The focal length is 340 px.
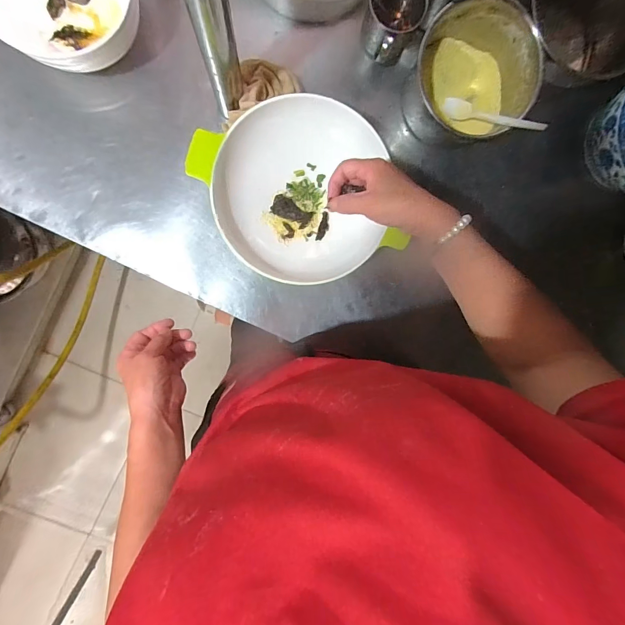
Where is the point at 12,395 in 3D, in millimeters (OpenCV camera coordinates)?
(-988, 273, 1140)

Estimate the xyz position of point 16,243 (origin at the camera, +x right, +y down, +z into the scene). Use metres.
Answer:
(-0.758, -0.177, 0.883)

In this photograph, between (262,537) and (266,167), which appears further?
(266,167)

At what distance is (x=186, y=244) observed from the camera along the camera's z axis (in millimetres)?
487

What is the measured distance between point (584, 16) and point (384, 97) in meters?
0.287

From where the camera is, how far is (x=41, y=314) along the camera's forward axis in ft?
3.638

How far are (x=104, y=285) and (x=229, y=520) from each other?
1.208m

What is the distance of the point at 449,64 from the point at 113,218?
1.678 feet

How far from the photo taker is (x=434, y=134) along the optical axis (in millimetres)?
475

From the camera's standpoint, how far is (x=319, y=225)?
1.556ft

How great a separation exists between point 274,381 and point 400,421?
18.3 centimetres

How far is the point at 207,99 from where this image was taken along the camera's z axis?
46.1 centimetres

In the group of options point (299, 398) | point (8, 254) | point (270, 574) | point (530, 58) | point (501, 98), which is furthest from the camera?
point (8, 254)

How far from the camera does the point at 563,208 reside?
2.019 ft

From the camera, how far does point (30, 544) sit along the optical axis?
1293 mm

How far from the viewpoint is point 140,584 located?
202 mm

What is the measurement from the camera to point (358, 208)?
1.201 ft

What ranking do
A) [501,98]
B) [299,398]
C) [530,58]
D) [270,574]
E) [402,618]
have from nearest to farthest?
[402,618] → [270,574] → [299,398] → [530,58] → [501,98]

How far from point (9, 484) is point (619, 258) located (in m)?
1.854

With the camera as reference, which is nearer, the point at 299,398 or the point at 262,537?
the point at 262,537

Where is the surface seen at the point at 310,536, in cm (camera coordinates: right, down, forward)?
(-0.1, 11.8, 18.2)

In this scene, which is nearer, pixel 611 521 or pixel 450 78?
pixel 611 521

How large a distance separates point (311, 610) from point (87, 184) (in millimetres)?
523
